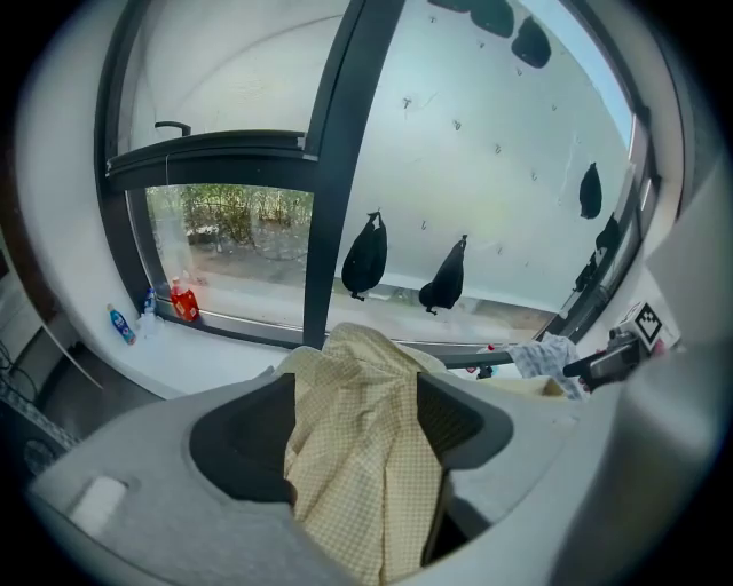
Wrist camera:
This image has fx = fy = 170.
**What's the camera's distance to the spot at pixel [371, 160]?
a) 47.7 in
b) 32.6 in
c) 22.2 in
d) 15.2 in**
d)

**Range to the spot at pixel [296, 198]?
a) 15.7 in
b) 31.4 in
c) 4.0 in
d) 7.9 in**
a)

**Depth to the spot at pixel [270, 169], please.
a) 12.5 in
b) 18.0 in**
a)

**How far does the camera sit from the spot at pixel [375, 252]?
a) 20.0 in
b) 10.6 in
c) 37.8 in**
a)

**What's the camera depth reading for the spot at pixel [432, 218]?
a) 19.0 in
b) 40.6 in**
a)

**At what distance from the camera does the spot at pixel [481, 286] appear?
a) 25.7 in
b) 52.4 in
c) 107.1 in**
a)

